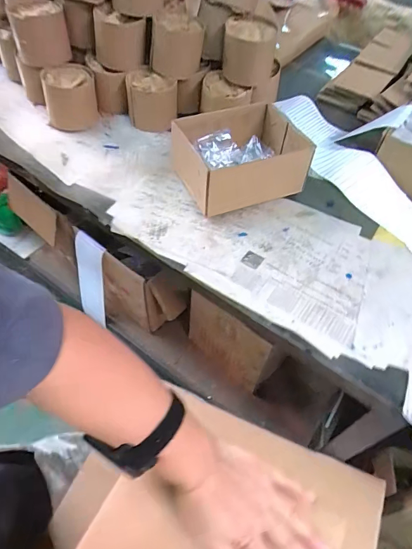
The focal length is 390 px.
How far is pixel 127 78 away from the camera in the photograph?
2.262 feet

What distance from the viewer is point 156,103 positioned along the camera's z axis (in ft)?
2.40

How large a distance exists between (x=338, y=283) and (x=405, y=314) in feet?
0.32

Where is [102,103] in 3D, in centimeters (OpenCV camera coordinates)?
(-19.6, -32.4, 73.8)

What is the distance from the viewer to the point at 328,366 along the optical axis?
486 mm

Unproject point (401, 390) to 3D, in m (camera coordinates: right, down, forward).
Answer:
(0.233, 0.138, 0.464)

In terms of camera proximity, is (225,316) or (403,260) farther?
(225,316)

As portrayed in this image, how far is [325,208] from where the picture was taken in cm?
64.9

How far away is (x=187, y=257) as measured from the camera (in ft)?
1.88

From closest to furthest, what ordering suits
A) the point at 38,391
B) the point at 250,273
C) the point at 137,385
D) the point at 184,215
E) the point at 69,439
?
the point at 38,391 < the point at 137,385 < the point at 250,273 < the point at 184,215 < the point at 69,439

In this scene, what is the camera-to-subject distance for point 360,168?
0.68 m

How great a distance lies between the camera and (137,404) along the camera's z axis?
0.30 meters

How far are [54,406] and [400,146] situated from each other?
0.64m

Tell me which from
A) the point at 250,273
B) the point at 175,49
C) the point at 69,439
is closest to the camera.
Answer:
the point at 250,273

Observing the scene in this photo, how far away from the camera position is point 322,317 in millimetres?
523

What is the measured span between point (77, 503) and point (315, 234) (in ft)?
1.78

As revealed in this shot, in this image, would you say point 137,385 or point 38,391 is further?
point 137,385

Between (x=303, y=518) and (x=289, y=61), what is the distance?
0.98 meters

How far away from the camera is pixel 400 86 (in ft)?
2.52

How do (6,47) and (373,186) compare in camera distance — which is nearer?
(373,186)

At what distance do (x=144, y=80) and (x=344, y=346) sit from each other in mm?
557

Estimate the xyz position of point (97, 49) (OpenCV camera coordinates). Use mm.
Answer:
(-219, -453, 785)
